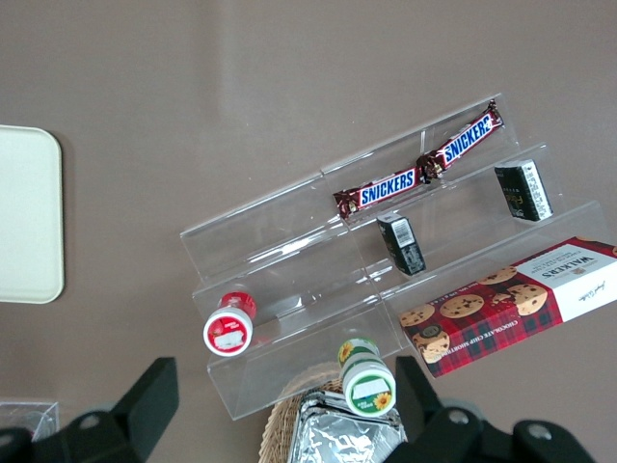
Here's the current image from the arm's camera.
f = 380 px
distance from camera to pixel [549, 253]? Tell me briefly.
The range from the camera to pixel [549, 253] is 0.438 meters.
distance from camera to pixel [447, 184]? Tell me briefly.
The range from the camera to pixel [447, 184] is 0.558 meters.
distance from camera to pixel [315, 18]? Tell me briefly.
The range from the camera to pixel [315, 18] is 0.541 meters.
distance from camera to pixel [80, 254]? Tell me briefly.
The range from the camera to pixel [80, 254] is 0.567 meters.
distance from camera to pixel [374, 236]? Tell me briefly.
The range from the camera to pixel [374, 236] is 0.588 meters.
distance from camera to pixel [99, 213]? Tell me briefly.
The range from the camera to pixel [99, 213] is 0.561 meters.
